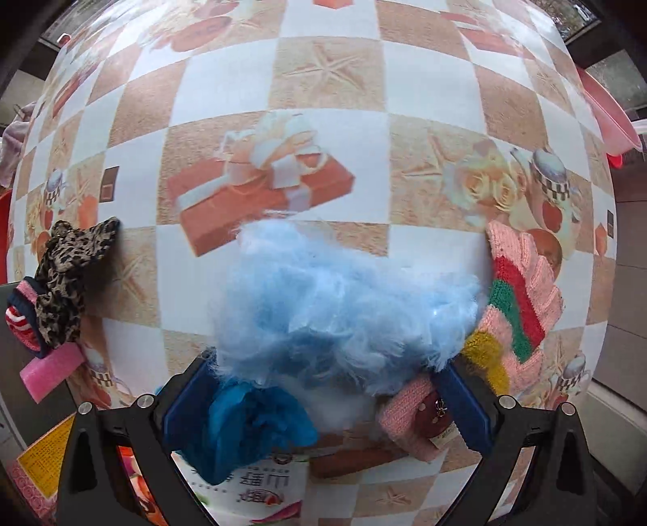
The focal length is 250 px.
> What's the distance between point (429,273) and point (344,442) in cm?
Close to 11.9 cm.
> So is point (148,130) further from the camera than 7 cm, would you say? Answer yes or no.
Yes
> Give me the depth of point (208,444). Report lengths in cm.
Maybe 8.1 cm.
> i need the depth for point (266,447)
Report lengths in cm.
The camera is 10.5 cm from point (266,447).
